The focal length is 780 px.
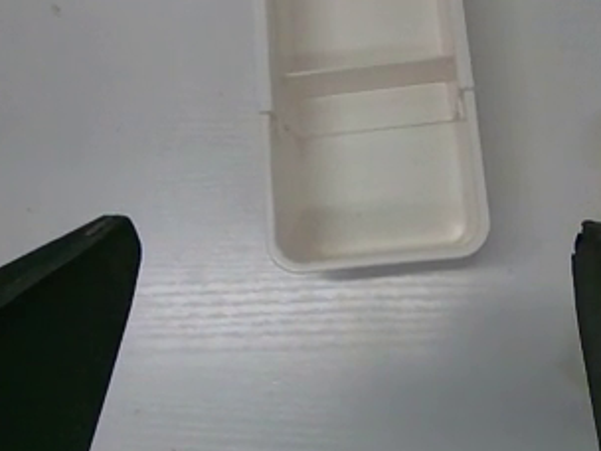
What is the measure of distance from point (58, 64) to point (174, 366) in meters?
0.18

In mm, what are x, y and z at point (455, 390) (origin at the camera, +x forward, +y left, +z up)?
(384, -76, -80)

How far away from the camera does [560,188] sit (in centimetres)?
38.5

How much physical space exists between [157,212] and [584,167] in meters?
0.23

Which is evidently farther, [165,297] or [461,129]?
[165,297]

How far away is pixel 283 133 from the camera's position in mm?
379

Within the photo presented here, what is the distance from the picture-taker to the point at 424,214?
0.40 metres

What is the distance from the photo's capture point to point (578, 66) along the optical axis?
39.1cm

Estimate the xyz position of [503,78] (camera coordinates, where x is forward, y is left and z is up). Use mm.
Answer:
(398, -107, 78)

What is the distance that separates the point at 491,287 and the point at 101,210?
0.21 m

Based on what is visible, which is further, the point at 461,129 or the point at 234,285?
the point at 234,285

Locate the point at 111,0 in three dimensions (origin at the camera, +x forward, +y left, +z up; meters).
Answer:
(0.448, 0.108, 0.129)

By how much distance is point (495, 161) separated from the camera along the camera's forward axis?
0.39 metres

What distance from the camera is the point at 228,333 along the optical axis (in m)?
0.41

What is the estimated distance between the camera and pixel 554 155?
0.39 metres

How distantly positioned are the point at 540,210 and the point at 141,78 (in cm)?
22.9

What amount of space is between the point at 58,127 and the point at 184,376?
0.15 metres

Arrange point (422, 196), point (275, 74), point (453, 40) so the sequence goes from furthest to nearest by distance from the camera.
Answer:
1. point (422, 196)
2. point (275, 74)
3. point (453, 40)

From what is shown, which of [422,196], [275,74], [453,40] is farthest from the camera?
[422,196]

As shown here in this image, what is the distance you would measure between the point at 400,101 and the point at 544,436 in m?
0.18

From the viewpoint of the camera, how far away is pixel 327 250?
40.1 cm

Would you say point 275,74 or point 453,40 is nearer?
point 453,40

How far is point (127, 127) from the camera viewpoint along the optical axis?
0.43m
